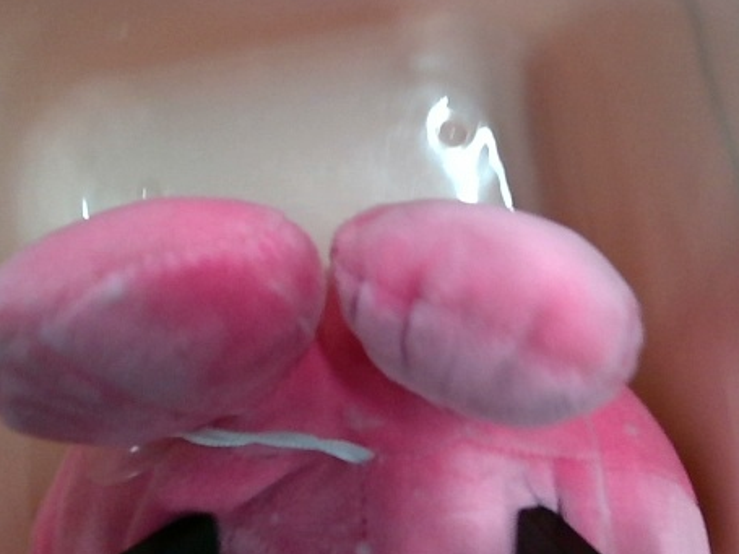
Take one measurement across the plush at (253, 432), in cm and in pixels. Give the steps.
Physical span ≈ 14.8 cm
Edges: (26, 432), (661, 432)
Apparent span = 661 − 26 = 635 px
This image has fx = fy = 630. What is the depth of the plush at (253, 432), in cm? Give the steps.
Depth = focal length × physical span ÷ apparent span = 630 × 14.8 ÷ 635 = 14.7 cm
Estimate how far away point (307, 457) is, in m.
0.147
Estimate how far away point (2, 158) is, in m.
0.221
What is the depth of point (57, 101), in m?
0.222
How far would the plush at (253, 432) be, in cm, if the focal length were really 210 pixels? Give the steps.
Depth = focal length × physical span ÷ apparent span = 210 × 14.8 ÷ 635 = 4.9 cm
